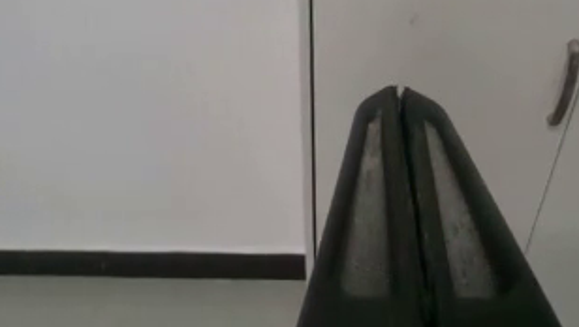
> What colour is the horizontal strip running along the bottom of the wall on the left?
The strip is black.
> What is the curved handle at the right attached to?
A white door or panel
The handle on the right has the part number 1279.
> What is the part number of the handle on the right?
The handle's part number is 1279.
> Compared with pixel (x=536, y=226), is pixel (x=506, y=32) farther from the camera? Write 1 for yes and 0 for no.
0
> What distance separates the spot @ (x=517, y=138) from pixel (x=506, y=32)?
13.0 cm
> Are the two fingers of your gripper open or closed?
Closed
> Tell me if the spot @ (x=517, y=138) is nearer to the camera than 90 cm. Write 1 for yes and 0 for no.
1
